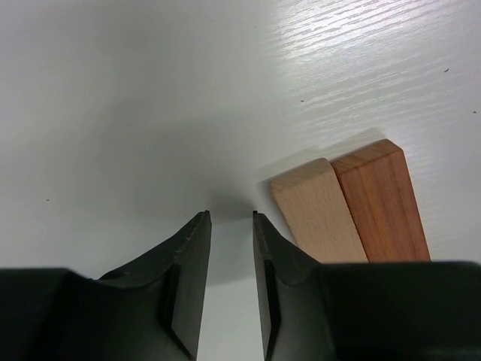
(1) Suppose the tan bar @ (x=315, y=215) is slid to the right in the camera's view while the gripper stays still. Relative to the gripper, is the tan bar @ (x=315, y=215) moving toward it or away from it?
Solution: Away from it
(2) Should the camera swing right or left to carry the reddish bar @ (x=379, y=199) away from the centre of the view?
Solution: Left
